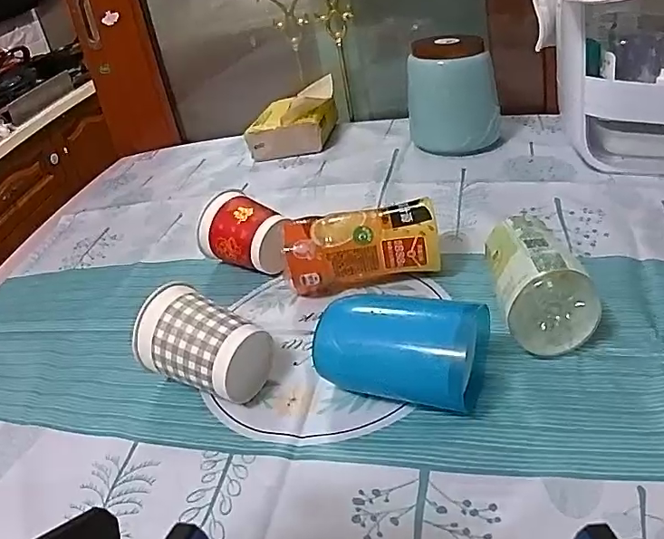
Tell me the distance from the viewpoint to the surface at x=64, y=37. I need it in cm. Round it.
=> Roughly 225 cm from the viewpoint.
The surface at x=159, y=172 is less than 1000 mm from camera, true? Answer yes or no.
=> yes
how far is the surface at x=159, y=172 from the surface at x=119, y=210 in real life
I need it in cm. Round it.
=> 12 cm
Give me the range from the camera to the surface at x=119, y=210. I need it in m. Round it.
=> 0.74 m from the camera.
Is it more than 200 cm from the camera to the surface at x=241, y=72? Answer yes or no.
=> no
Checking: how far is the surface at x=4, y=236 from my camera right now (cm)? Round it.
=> Maybe 146 cm.
